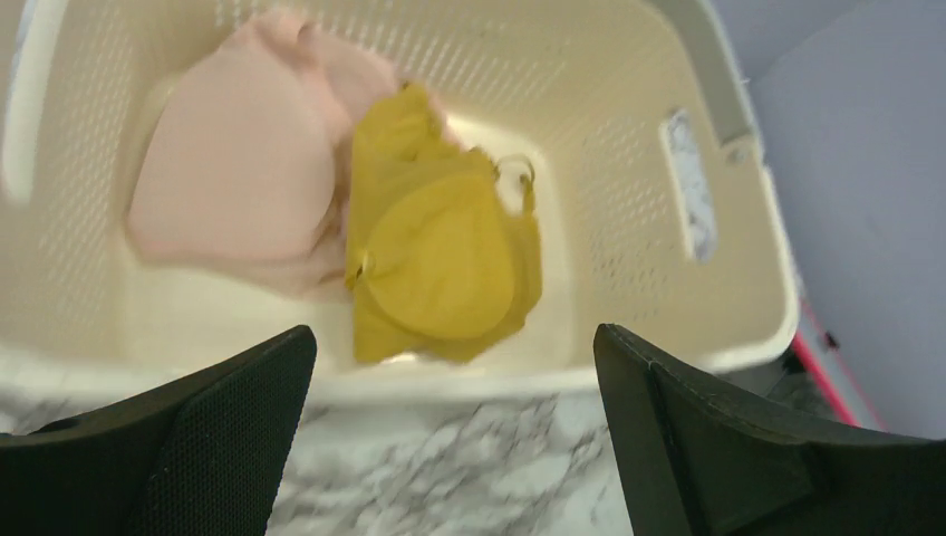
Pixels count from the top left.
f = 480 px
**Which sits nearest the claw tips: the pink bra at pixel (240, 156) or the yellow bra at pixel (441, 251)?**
yellow bra

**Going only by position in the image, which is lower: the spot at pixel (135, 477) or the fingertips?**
the spot at pixel (135, 477)

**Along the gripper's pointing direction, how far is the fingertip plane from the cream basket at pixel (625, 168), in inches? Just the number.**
9.3

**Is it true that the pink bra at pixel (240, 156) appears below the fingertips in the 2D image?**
no

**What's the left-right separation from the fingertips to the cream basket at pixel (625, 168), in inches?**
5.1 right

